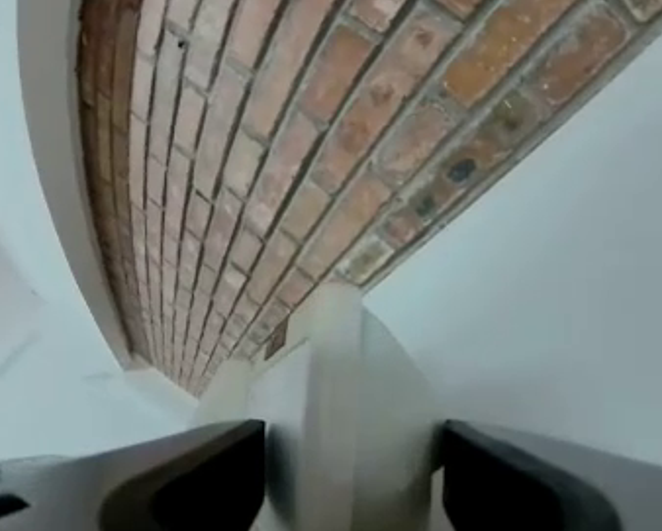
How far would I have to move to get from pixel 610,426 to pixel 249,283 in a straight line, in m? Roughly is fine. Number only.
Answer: 0.59
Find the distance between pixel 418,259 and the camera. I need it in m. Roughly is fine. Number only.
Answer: 0.36
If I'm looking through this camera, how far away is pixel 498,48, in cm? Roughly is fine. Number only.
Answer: 21
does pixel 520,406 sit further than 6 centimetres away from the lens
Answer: Yes.
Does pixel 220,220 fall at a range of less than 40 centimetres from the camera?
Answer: No.
